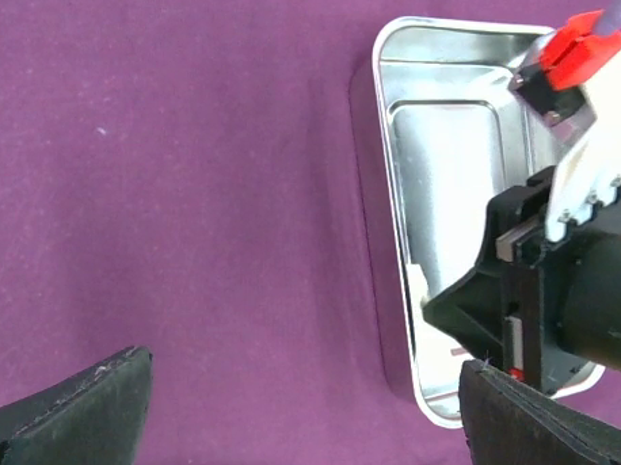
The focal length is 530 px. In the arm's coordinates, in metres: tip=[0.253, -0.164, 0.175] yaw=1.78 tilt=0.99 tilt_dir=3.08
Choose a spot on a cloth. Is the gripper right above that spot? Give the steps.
Cloth: pixel (109, 156)
Going straight down, the gripper lands at: (200, 347)
Error right in the picture ≈ -0.053 m
Error up in the picture ≈ 0.100 m
Picture right, in the arm's axes = (cos(yaw), sin(yaw)) = (cos(1.78), sin(1.78)) = (-0.208, 0.978)
Picture up, in the arm's axes = (-sin(yaw), cos(yaw)) = (-0.978, -0.208)
Move = error right × picture right + error up × picture up = -0.053 × (-0.208, 0.978) + 0.100 × (-0.978, -0.208) = (-0.087, -0.073) m
New position = tip + move = (0.253, -0.164) + (-0.087, -0.073) = (0.166, -0.237) m
Distance to move = √((-0.087)² + (-0.073)²) = 0.114 m
Lined up (within 0.02 m)? 0.114 ≥ 0.02, so no
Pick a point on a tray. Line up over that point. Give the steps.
Tray: pixel (446, 138)
Going straight down, the gripper lands at: (200, 347)
Error right in the picture ≈ 0.163 m
Error up in the picture ≈ 0.144 m
Picture right, in the arm's axes = (cos(yaw), sin(yaw)) = (cos(1.78), sin(1.78)) = (-0.208, 0.978)
Picture up, in the arm's axes = (-sin(yaw), cos(yaw)) = (-0.978, -0.208)
Move = error right × picture right + error up × picture up = 0.163 × (-0.208, 0.978) + 0.144 × (-0.978, -0.208) = (-0.175, 0.129) m
New position = tip + move = (0.253, -0.164) + (-0.175, 0.129) = (0.078, -0.035) m
Distance to move = √((-0.175)² + 0.129²) = 0.217 m
Lined up before the move (within 0.02 m)? 0.217 ≥ 0.02, so no
